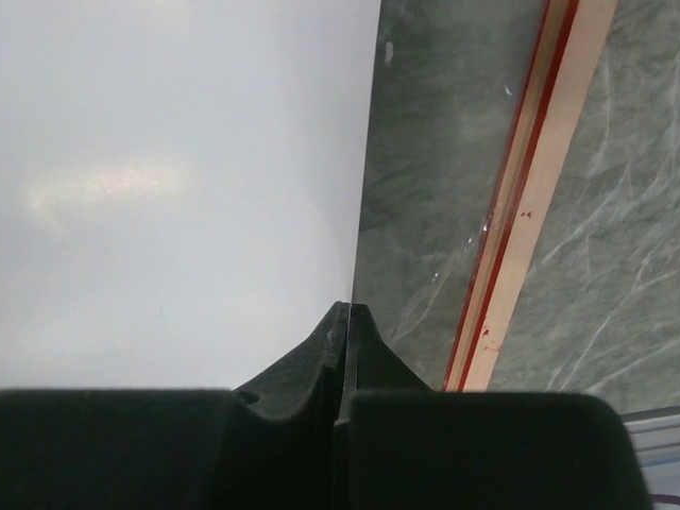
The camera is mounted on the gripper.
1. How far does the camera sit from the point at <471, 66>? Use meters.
0.191 m.
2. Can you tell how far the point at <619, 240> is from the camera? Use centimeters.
25.2 cm.
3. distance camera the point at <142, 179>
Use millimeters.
207 mm.
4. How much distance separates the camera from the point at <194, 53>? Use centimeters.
18.0 cm.
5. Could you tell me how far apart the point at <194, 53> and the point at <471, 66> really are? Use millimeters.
112 mm.
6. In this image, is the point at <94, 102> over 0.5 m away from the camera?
Nope.
